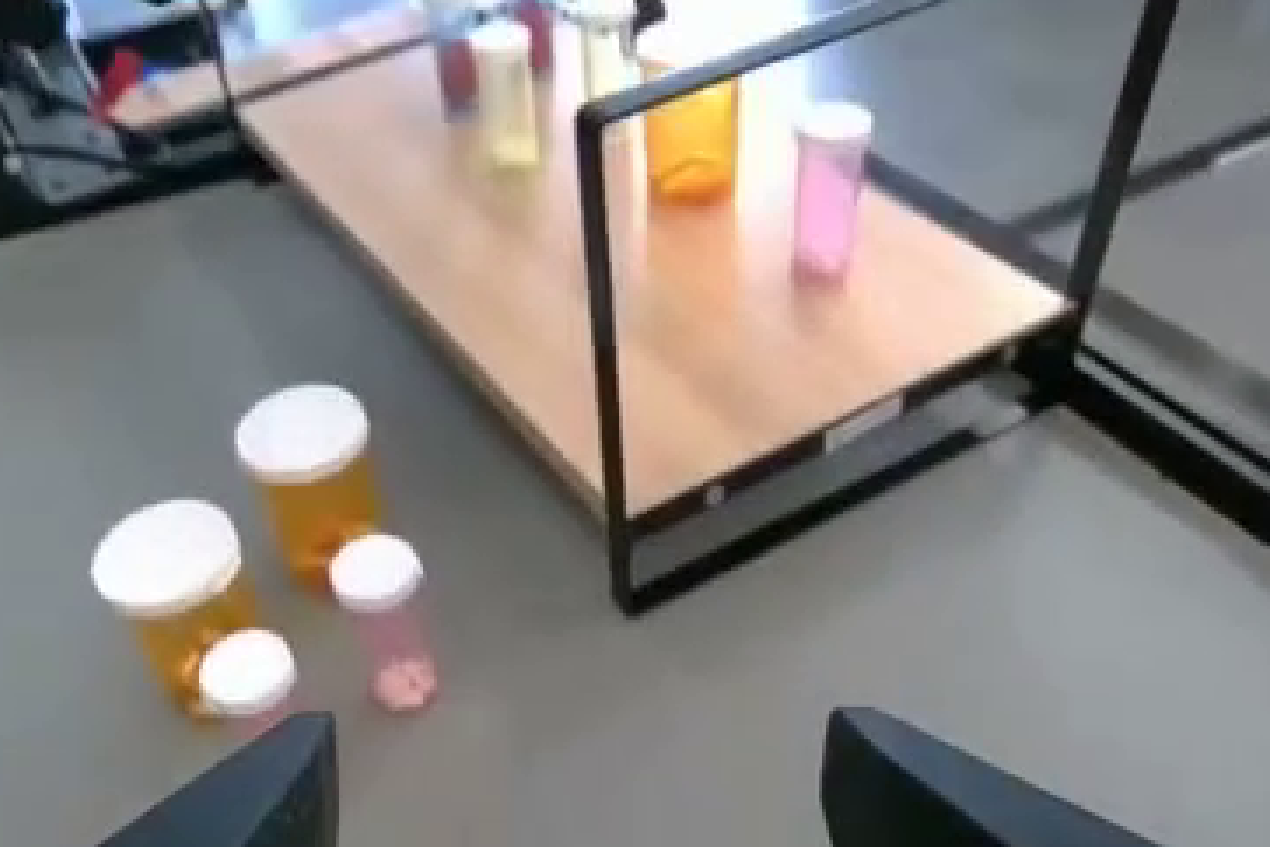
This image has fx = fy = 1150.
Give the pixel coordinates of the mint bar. Can't see any mint bar.
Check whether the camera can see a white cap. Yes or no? Yes.
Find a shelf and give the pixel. (x=792, y=341)
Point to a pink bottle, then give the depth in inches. (x=823, y=183), 16 in
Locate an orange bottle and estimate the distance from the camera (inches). (x=690, y=127), 19 in
